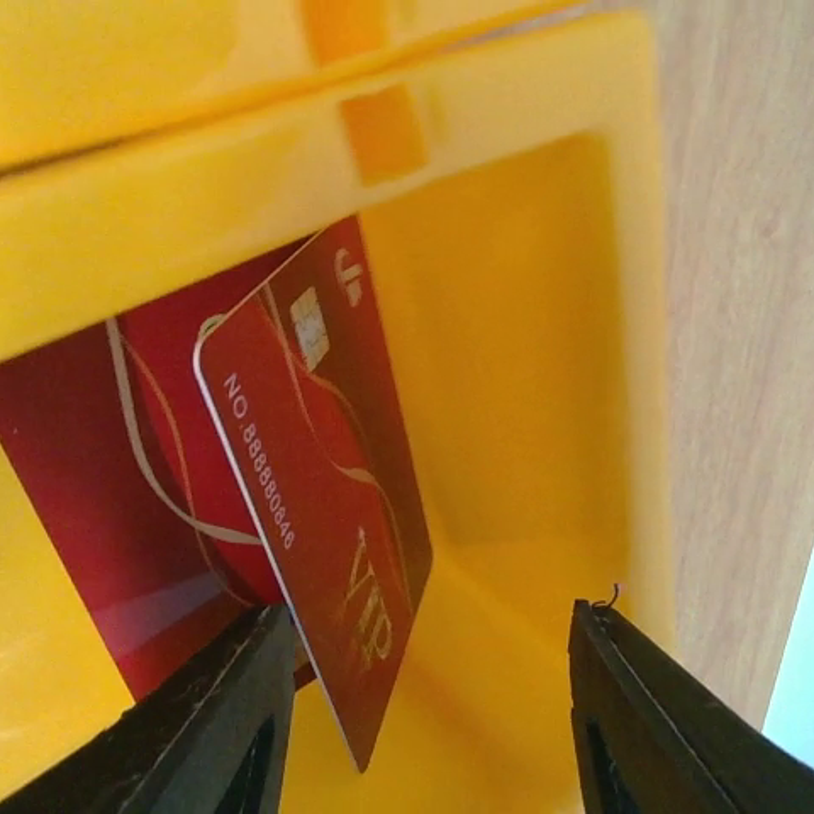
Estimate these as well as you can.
[request] Which way should the gripper move sideways to line up with the reddish card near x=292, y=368, left or right?
[A] right [B] left
[reply] B
[request] Moving the yellow tray near x=462, y=212 horizontally to reach the reddish card: right or left?
[A] left [B] right
[reply] A
[request] If the yellow tray near x=462, y=212 were slid to the reddish card, which way would it move in the image, down or up?
[A] up [B] down
[reply] B
